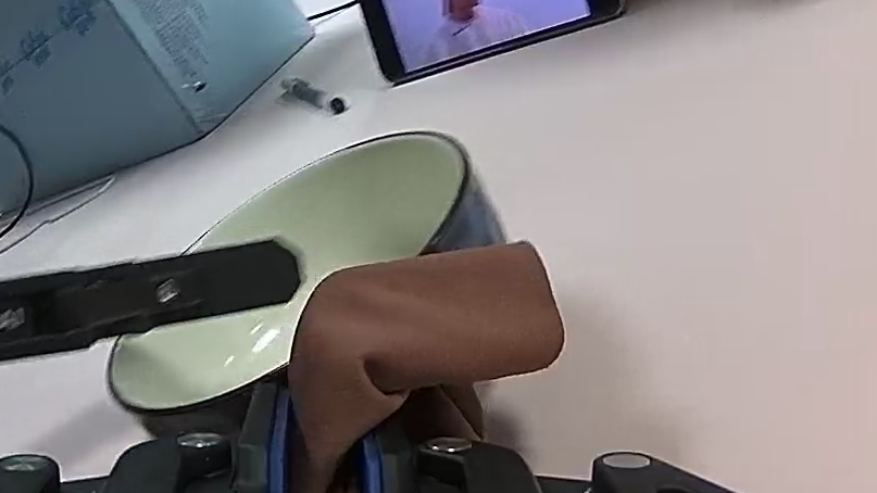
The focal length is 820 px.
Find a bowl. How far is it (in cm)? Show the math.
Location: (390, 197)
Endpoints: (118, 401), (467, 155)
Span in the image = sqrt((467 - 118)^2 + (401 - 155)^2) = 427 px
Actual span ≈ 10.8 cm
Depth = focal length * actual span / span in the image = 820 * 10.8 / 427 = 20.7 cm
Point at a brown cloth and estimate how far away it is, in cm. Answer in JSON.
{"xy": [402, 333], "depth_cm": 11.8}
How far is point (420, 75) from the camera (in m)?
0.465
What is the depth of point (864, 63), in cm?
22.5
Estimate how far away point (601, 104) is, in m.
0.313
